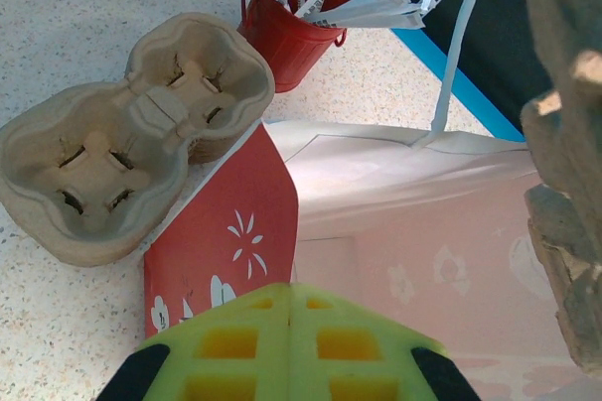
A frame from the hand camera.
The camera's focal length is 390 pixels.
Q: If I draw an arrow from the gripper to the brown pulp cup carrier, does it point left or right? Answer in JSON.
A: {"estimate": "left"}
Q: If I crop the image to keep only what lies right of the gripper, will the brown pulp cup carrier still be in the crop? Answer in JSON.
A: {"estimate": "no"}
